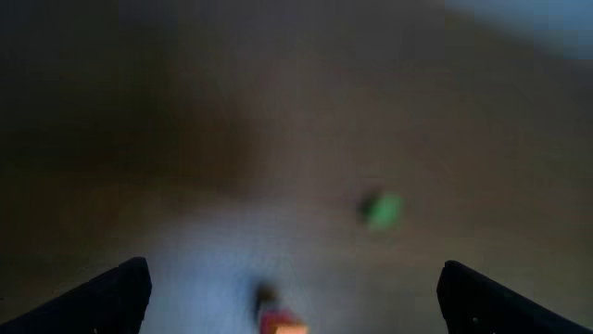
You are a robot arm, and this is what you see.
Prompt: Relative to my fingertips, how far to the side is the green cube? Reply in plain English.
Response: Just about 11.6 cm right.

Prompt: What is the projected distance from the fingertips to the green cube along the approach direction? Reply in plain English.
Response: 27.1 cm from the fingertips.

